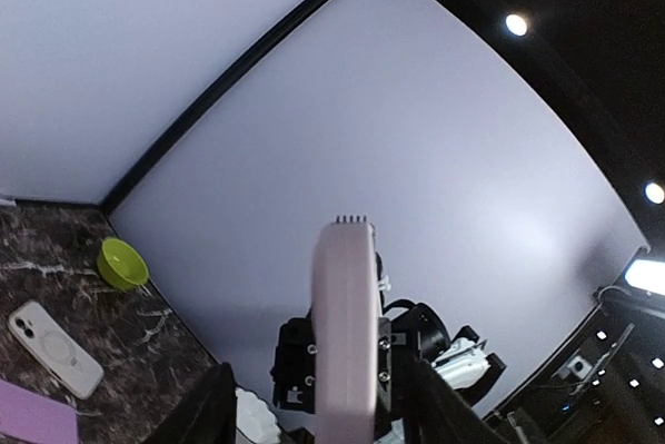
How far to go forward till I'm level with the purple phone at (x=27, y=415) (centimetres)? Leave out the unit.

9.4

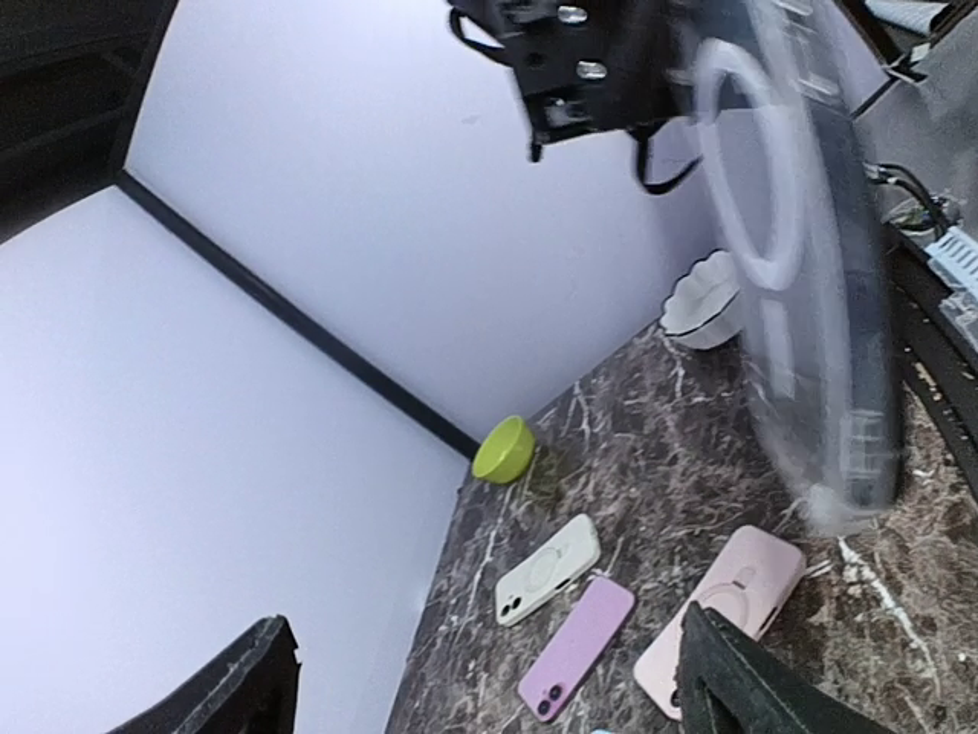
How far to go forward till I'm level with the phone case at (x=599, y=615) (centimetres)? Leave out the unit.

24.7

